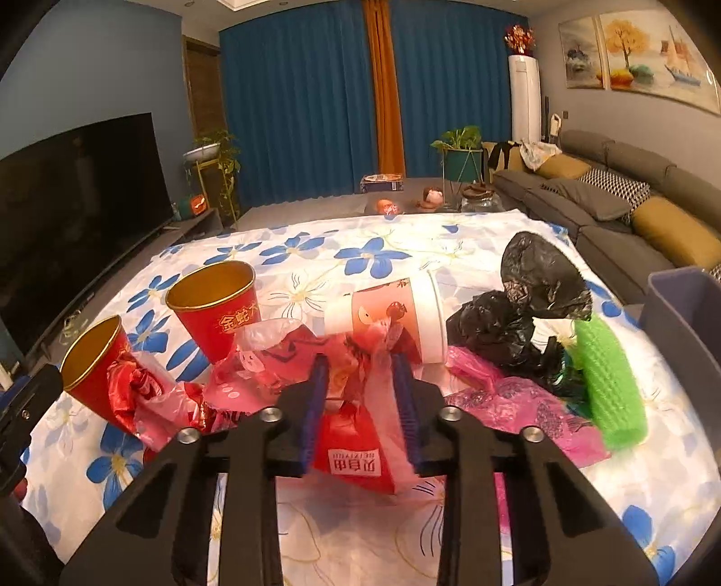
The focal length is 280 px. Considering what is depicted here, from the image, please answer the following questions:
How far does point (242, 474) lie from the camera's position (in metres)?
0.052

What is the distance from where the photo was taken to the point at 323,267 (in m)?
0.355

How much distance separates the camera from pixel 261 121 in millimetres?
2574

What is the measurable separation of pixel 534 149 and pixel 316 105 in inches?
88.11

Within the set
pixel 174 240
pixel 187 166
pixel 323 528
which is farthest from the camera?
pixel 187 166

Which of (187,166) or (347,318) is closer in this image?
(347,318)

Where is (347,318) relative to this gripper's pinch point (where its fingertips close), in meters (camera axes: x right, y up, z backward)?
(-0.008, 0.021, -0.057)

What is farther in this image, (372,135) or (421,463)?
(372,135)

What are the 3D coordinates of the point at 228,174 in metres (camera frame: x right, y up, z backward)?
(-1.059, 0.984, -1.954)

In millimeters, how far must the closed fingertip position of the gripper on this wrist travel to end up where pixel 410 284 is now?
83

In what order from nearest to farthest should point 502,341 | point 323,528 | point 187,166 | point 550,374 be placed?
point 323,528 → point 550,374 → point 502,341 → point 187,166

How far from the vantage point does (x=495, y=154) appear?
6.860ft

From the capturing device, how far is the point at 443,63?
212.6cm

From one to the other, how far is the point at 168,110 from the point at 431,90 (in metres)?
2.569

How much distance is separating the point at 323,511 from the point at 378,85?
3.219 metres

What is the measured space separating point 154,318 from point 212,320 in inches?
8.44

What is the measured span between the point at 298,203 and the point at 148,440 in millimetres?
3132

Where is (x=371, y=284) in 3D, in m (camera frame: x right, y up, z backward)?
(0.015, 0.012, -0.311)

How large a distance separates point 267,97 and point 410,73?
1585 millimetres

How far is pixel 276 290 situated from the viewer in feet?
1.058

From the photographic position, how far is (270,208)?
2980mm

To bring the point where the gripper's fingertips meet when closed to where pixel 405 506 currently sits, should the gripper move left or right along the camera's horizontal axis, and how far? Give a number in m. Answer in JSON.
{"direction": "right", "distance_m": 0.026}

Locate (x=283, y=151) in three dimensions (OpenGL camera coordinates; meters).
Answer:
(-0.848, 1.618, -2.776)

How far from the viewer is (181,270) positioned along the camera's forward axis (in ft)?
1.344

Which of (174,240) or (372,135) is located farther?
(372,135)

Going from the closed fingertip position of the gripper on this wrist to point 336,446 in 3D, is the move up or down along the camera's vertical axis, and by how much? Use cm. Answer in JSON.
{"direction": "down", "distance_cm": 2.8}

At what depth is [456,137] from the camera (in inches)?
43.65
